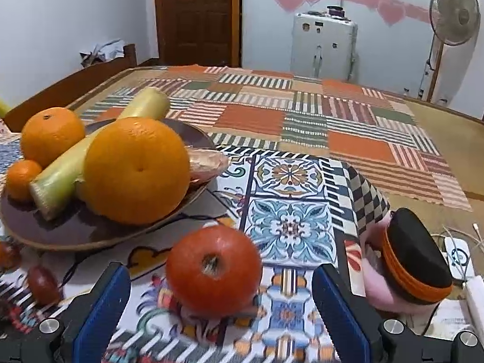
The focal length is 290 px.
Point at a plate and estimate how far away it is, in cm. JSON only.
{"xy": [76, 228], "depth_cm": 18.4}
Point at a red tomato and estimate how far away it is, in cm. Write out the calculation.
Position in the image: (213, 268)
Endpoints: (177, 298), (253, 245)
Apparent size = √((253 - 177)² + (298 - 245)²) = 93 px
True size ≈ 4.4 cm
Depth = focal length × true size / apparent size = 290 × 4.4 / 93 = 13.7 cm
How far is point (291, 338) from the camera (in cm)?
13.5
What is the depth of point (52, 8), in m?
1.267
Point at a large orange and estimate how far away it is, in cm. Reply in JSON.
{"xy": [135, 165], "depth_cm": 14.4}
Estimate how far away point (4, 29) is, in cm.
98.6
